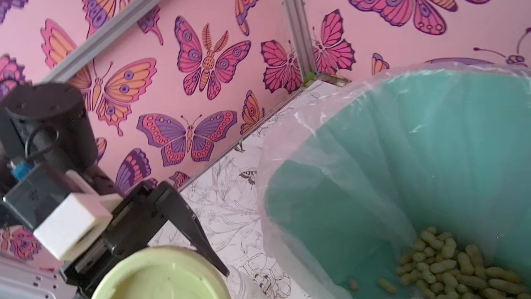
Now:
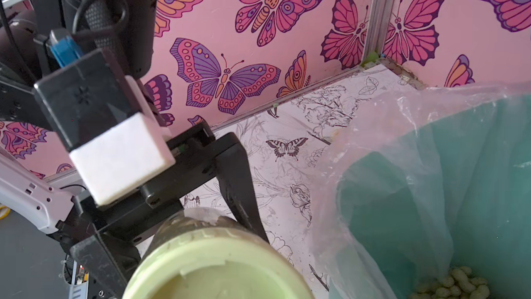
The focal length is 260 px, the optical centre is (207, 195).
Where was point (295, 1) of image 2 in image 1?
[228, 57]
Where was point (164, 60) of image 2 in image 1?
[134, 136]
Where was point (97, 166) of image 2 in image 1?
[52, 236]
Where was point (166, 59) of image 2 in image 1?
[136, 135]
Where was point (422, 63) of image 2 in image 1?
[349, 68]
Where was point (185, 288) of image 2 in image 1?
[128, 295]
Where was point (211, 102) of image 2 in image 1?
[185, 157]
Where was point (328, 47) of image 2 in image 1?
[269, 81]
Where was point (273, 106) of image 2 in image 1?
[239, 142]
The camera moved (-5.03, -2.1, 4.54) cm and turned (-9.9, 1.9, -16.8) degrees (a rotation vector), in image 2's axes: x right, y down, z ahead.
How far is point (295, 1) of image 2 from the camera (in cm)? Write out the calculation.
Match in image 1: (228, 57)
Lens distortion: small, but non-square pixels can throw off triangulation
Estimated depth ≈ 58.9 cm
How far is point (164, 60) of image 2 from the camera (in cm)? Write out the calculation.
Match in image 1: (134, 136)
Lens distortion: small, but non-square pixels can throw off triangulation
Estimated depth ≈ 61.9 cm
